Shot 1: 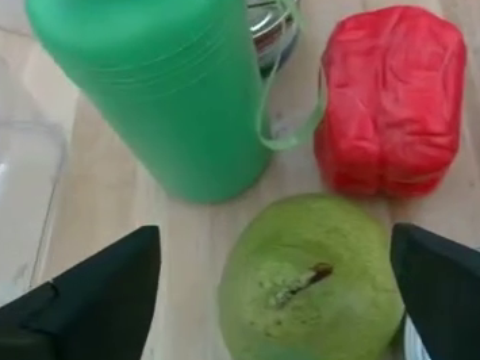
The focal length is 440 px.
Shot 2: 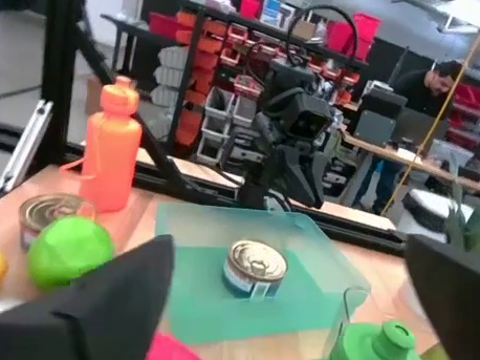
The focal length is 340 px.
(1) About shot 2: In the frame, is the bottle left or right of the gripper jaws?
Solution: left
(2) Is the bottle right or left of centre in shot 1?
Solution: left
